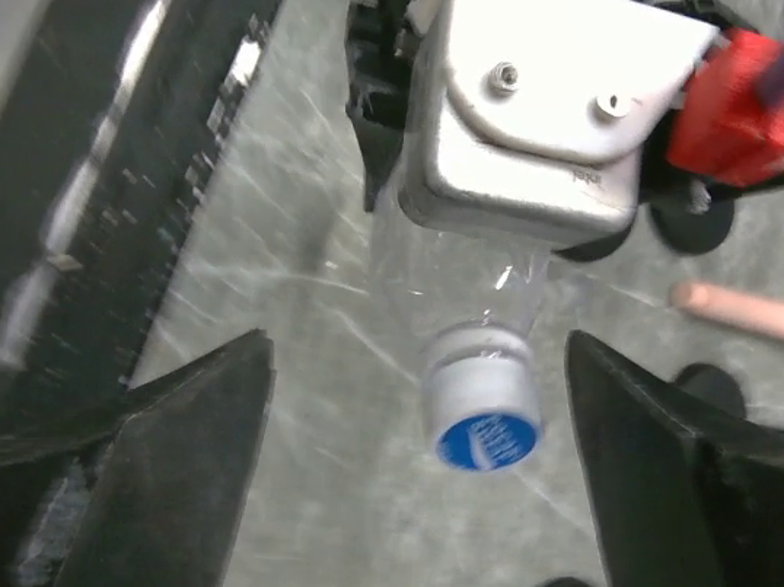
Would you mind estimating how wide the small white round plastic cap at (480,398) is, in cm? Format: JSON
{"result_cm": 2.8}
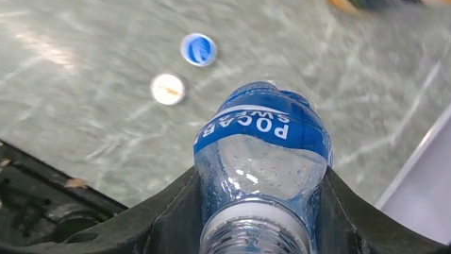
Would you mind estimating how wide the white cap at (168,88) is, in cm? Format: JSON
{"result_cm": 3.2}
